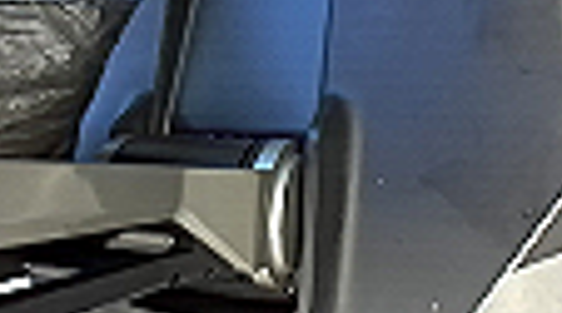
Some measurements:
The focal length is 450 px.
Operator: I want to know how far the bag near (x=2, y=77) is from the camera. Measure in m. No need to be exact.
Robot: ~0.26 m
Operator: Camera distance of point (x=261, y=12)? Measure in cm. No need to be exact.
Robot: ~51 cm
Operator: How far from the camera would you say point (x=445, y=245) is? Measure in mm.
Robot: ~357 mm
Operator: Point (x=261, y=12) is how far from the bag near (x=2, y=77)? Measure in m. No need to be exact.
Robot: ~0.30 m
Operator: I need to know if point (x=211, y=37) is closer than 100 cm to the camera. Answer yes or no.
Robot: Yes
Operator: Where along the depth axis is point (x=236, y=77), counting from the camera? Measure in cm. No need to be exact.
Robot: ~50 cm
